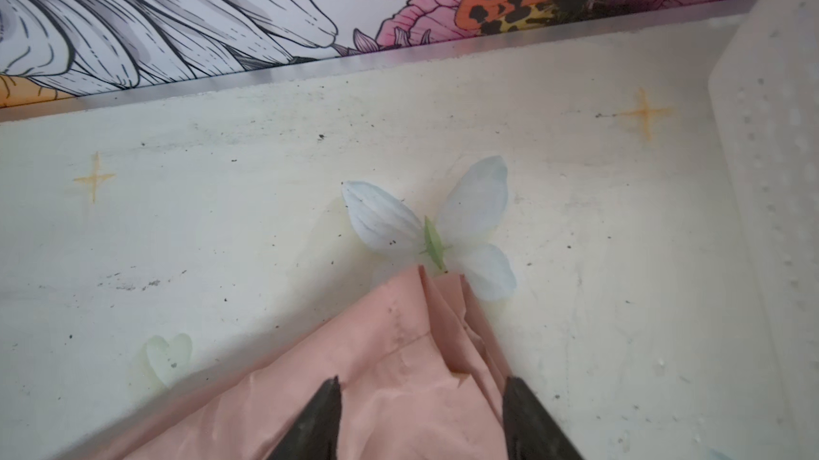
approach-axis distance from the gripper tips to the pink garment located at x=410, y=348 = 6 centimetres
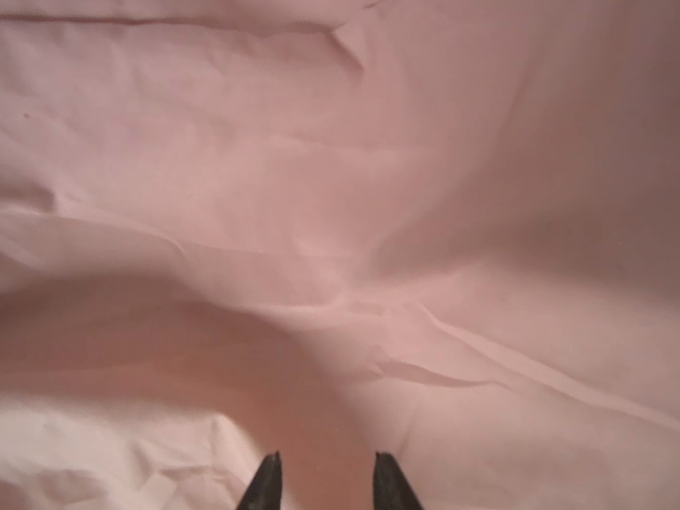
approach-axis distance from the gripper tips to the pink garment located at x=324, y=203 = 10 centimetres
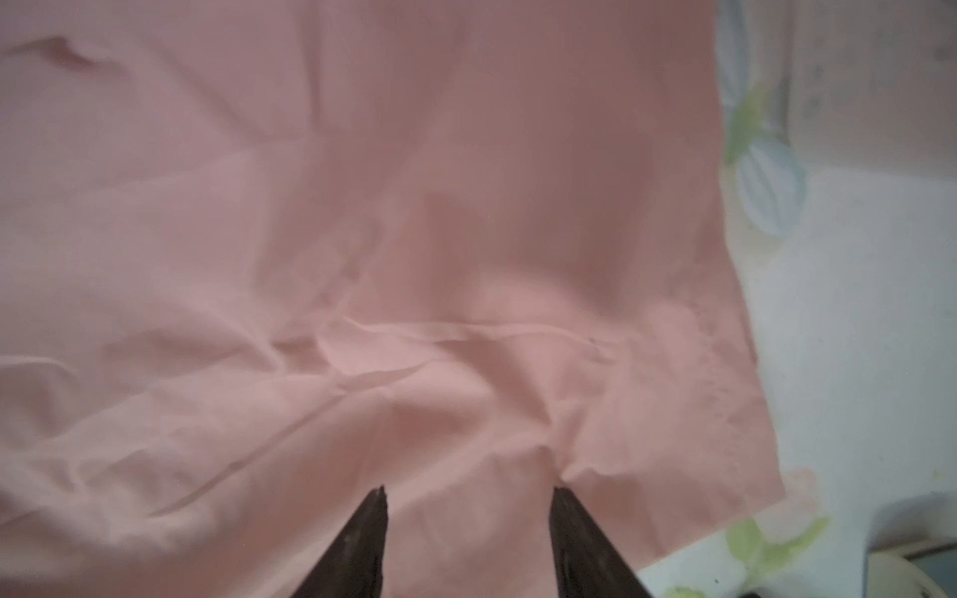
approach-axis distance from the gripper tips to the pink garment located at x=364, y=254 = 8 centimetres
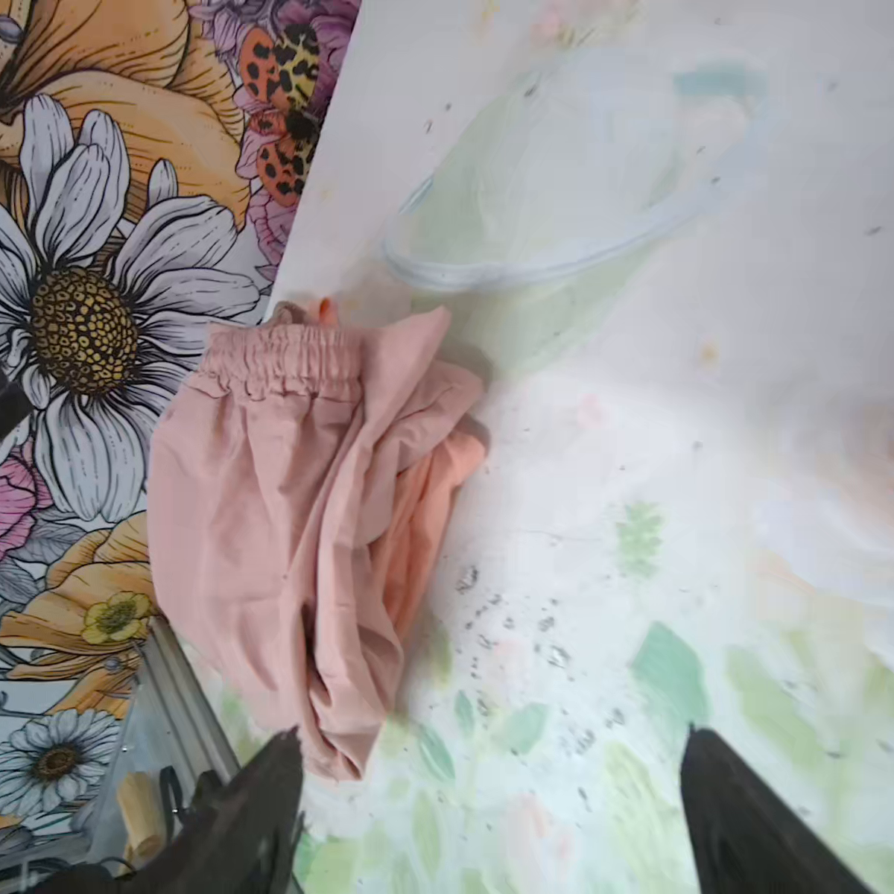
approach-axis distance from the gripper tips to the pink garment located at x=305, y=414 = 20 centimetres
